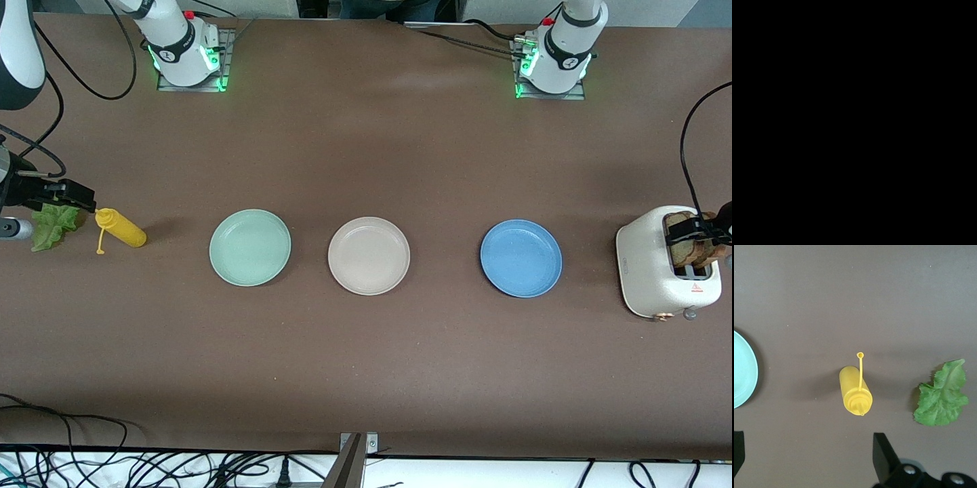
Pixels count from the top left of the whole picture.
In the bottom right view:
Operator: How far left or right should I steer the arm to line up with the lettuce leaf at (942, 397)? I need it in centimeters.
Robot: 28.0 cm right.
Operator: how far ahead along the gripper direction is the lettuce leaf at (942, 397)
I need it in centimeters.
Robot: 32.5 cm.
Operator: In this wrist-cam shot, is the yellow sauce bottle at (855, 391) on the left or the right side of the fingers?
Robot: Right.
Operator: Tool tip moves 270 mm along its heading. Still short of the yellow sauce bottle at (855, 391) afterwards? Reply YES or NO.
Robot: NO.
